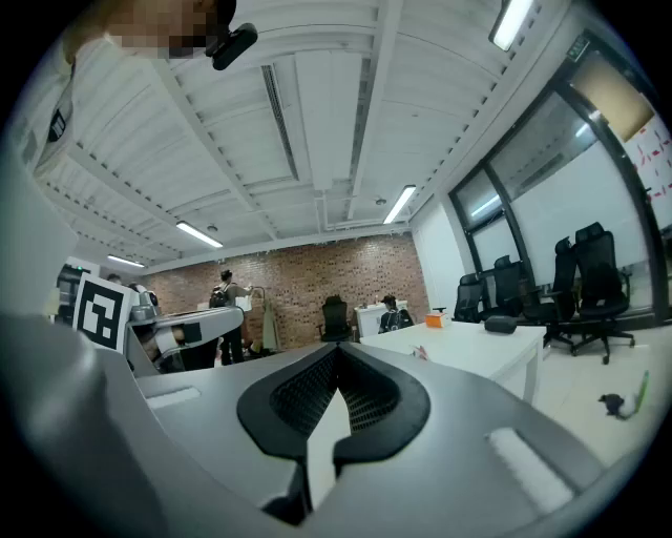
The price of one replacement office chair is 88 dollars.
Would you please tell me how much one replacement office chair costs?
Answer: 88 dollars
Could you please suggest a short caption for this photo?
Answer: Gripper's view of an office
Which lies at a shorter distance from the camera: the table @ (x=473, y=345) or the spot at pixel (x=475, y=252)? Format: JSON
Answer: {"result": "table @ (x=473, y=345)"}
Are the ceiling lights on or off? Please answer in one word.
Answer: On
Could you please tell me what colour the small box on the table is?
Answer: Orange
